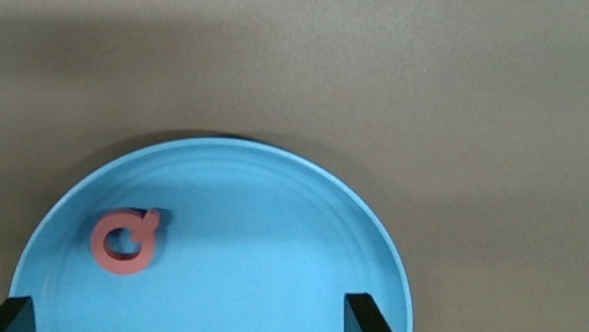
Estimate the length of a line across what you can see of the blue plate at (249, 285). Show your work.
Real span ≈ 18.7 cm
Opposite edges: (12, 285), (406, 285)
Span in the image = 406 - 12 = 394 px
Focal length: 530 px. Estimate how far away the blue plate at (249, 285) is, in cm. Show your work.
Depth = focal length * real span / span in the image = 530 * 18.7 / 394 = 25.2 cm
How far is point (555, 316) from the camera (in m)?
0.283
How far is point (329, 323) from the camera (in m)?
0.272
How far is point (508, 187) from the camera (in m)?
0.272
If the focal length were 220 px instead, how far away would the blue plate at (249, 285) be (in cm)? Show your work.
Depth = focal length * real span / span in the image = 220 * 18.7 / 394 = 10.4 cm
